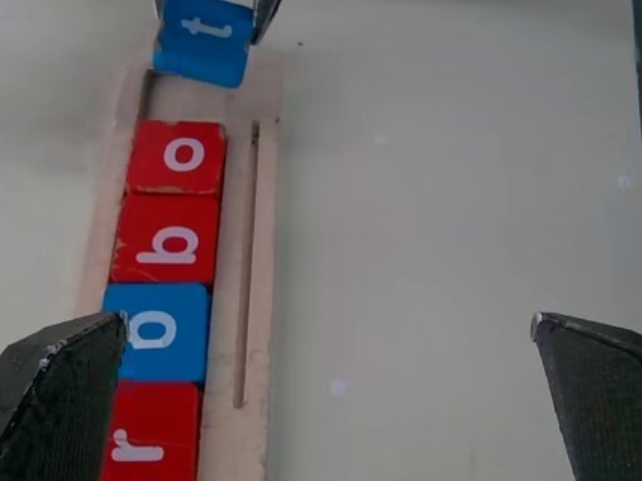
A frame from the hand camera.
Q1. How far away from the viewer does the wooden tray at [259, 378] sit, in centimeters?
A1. 17.0

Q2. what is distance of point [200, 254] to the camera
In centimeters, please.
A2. 18.2

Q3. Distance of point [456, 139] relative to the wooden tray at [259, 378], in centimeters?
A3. 11.8

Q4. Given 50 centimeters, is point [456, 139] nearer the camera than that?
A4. Yep.

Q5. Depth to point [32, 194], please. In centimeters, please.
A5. 19.8

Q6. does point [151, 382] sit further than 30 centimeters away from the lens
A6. Nope.

